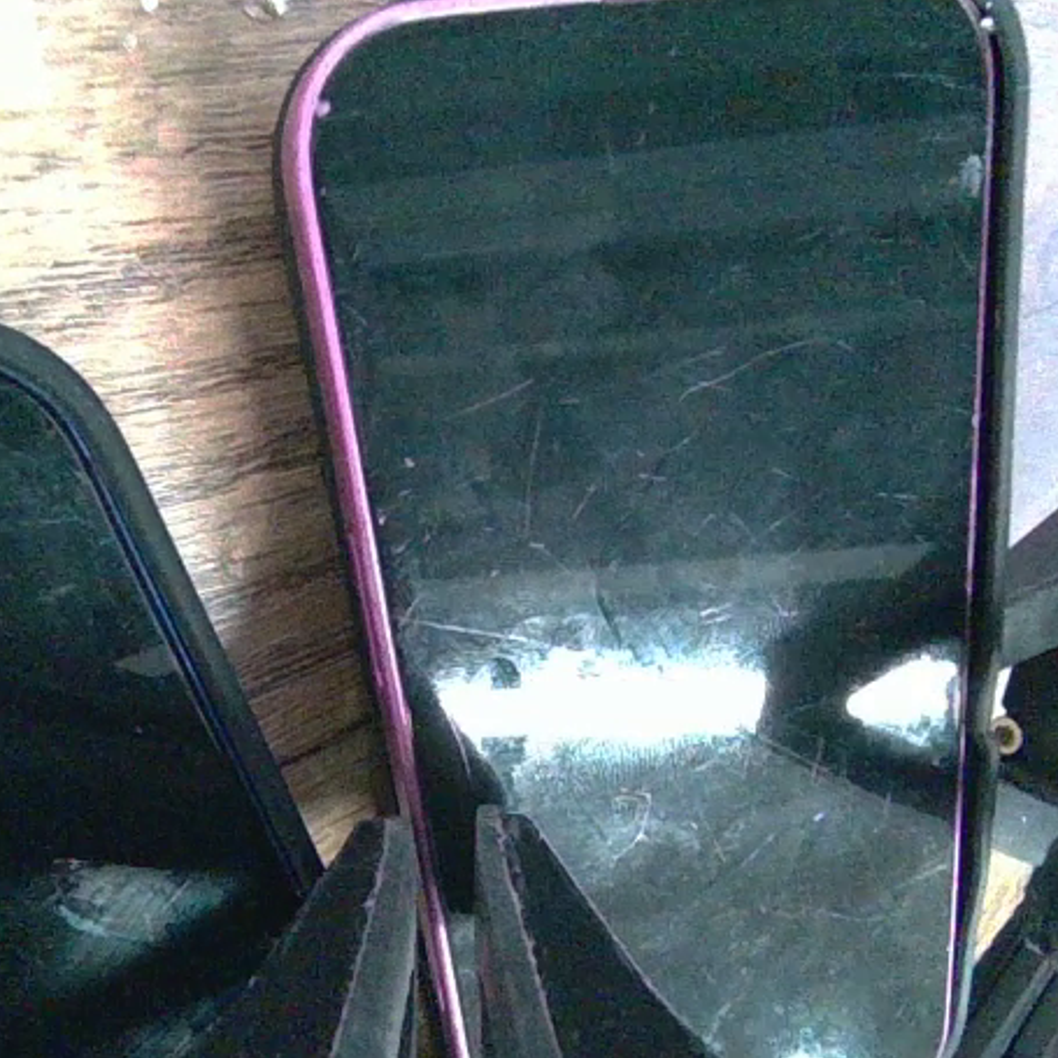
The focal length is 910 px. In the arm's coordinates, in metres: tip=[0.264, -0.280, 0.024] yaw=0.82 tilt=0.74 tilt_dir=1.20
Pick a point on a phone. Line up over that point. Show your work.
Phone: pixel (656, 247)
Where the gripper would land: (425, 861)
Gap right in the image ~ 0.028 m
Gap up in the image ~ 0.065 m
Image right, in the arm's axes = (cos(yaw), sin(yaw)) = (cos(0.82), sin(0.82)) = (0.682, 0.731)
Image up, in the arm's axes = (-sin(yaw), cos(yaw)) = (-0.731, 0.682)
Move = gap right * image right + gap up * image up = 0.028 * (0.682, 0.731) + 0.065 * (-0.731, 0.682) = (-0.028, 0.065) m
Goal = tip + move = (0.264, -0.280) + (-0.028, 0.065) = (0.236, -0.215) m
Distance to move = sqrt((-0.028)**2 + 0.065**2) = 0.071 m
Lined up before the move (within 0.02 m)? 0.071 >= 0.02, so no
